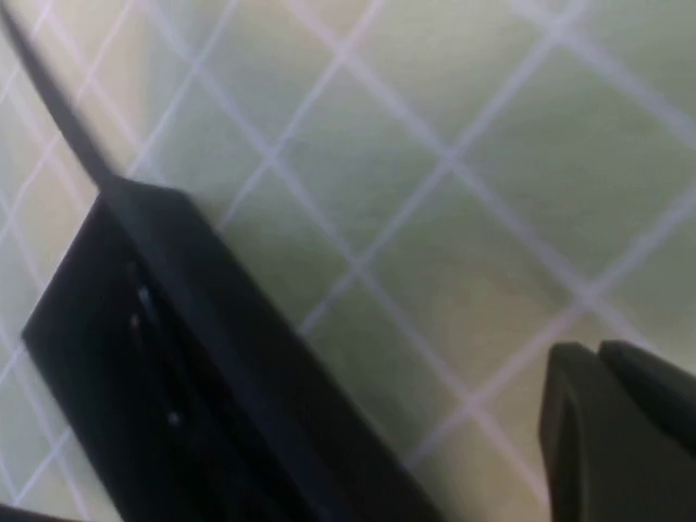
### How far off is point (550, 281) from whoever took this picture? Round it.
0.17 m

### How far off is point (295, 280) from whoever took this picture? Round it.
0.22 m

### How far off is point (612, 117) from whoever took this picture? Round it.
0.16 m

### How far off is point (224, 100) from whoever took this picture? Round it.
0.25 m

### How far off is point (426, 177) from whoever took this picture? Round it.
0.19 m

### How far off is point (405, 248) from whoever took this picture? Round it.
0.20 m

